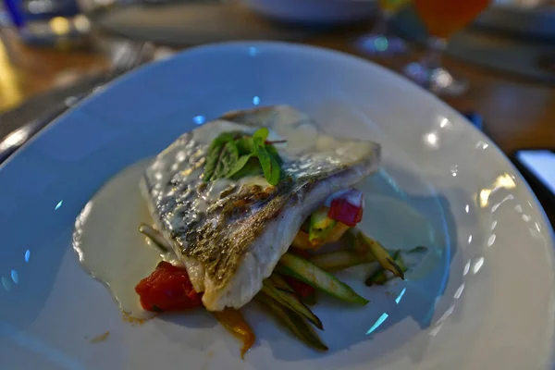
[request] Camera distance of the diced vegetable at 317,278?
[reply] It's roughly 276 mm from the lens.
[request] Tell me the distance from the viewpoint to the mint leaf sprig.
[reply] The depth is 312 mm.
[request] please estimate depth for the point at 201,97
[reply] Depth: 406 mm.
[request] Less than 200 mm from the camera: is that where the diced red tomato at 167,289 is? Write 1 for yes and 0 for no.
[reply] 0
